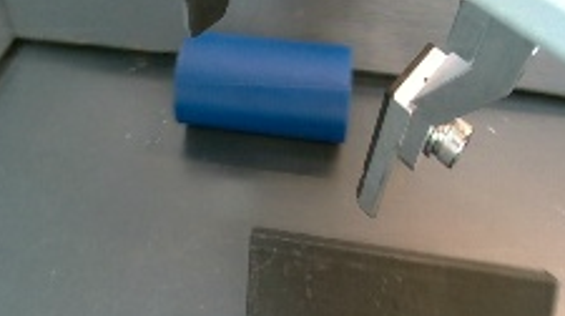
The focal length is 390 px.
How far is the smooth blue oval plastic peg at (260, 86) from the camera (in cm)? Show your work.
Real size ≈ 9.7 cm
Edges: (178, 79), (350, 94)
Size in pixels = √((350 - 178)² + (94 - 79)²) = 173 px
Distance = focal length · real size / size in pixels = 390 · 9.7 / 173 = 21.9 cm
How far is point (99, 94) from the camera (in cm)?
26.8
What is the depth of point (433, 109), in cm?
10.6
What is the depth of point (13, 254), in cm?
20.6
